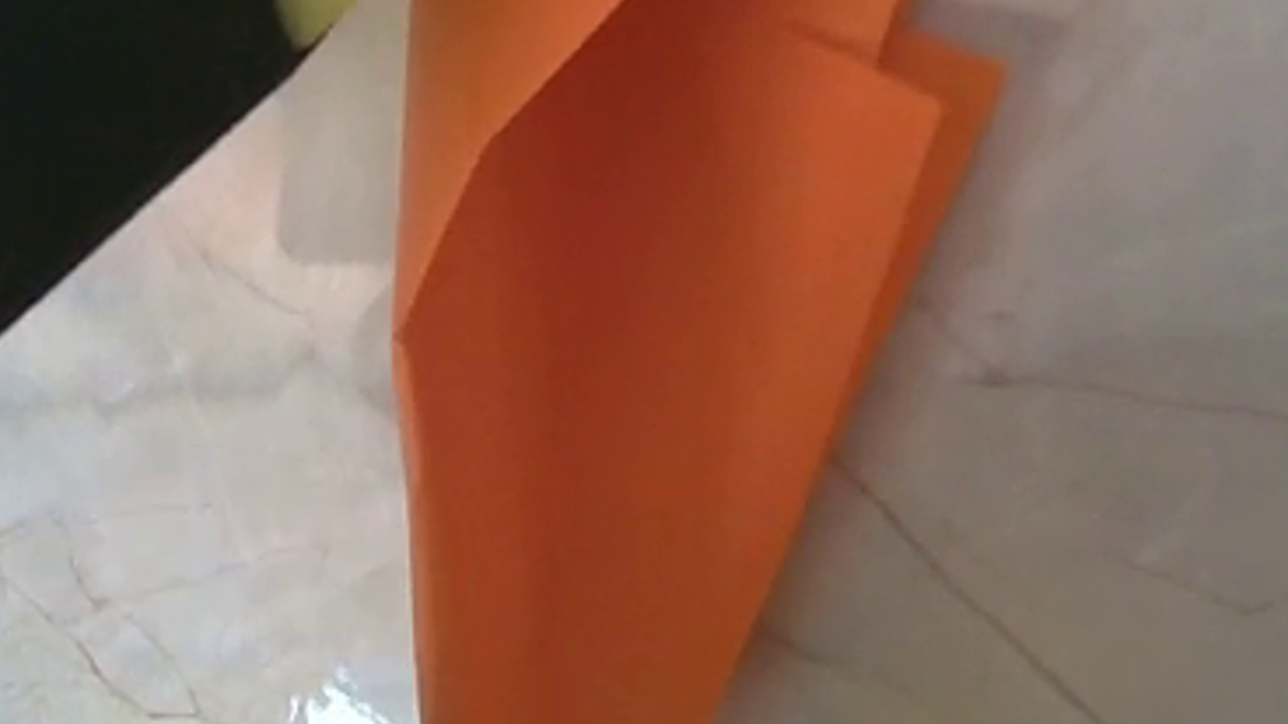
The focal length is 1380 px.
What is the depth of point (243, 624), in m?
0.139
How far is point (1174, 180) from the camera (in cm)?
7.6
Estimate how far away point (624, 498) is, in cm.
10.0
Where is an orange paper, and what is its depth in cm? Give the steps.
Location: (684, 173)
Edges: (401, 272), (875, 343)
Span in the image = sqrt((875 - 401)**2 + (343 - 272)**2) = 479 px
True span ~ 3.3 cm
Distance from the camera = focal length * true span / span in the image = 1380 * 3.3 / 479 = 9.5 cm
